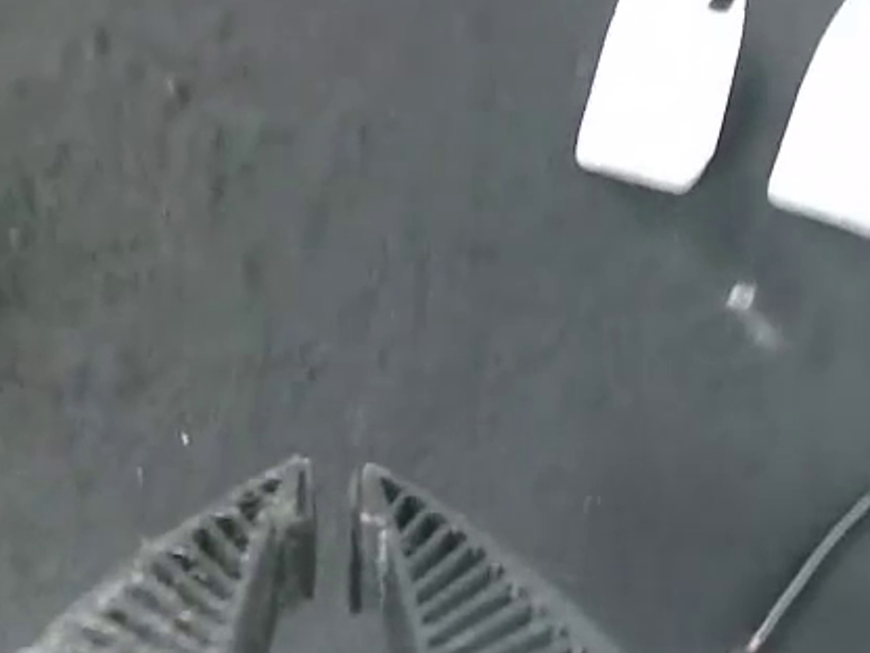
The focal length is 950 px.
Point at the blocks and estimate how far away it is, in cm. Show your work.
Pixel: (661, 76)
Opposite edges: (602, 50), (731, 86)
Size in pixels = √((731 - 602)² + (86 - 50)²) = 134 px
Physical size ≈ 3.2 cm
Distance from the camera = focal length × physical size / size in pixels = 950 × 3.2 / 134 = 22.7 cm
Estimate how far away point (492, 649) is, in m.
0.093
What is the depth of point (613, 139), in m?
0.225
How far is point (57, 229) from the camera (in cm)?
22.8
